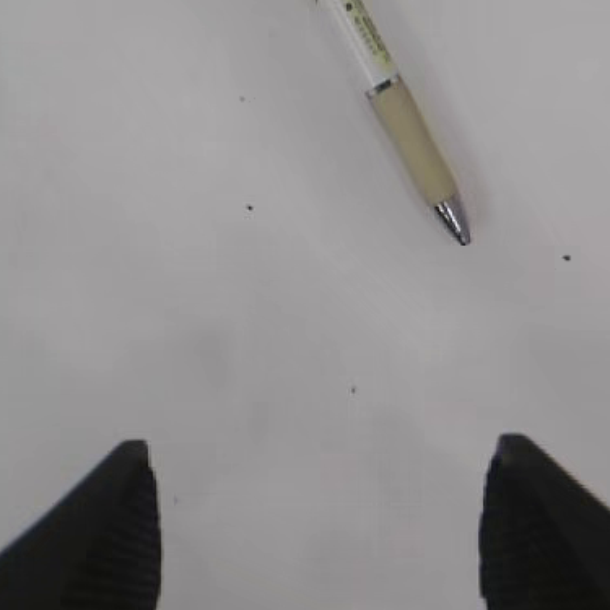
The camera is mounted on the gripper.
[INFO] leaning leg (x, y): can't see any leaning leg
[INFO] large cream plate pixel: not found
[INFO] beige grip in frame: true
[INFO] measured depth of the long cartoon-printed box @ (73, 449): no long cartoon-printed box in view
